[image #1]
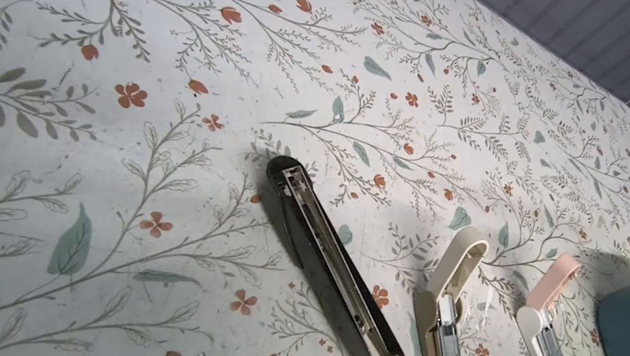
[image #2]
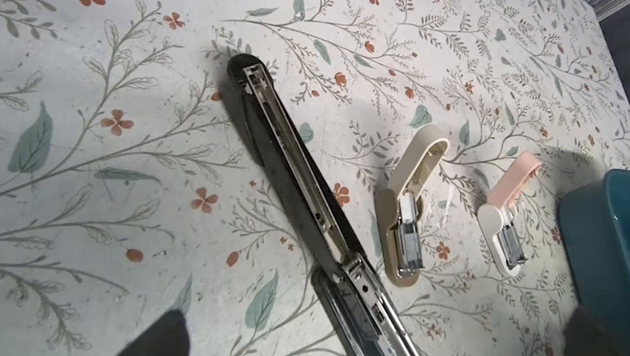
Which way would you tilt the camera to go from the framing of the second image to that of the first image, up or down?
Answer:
Up.
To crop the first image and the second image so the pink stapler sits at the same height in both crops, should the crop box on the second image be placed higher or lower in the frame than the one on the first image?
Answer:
Higher.
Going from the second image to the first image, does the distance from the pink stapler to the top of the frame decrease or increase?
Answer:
Increase.
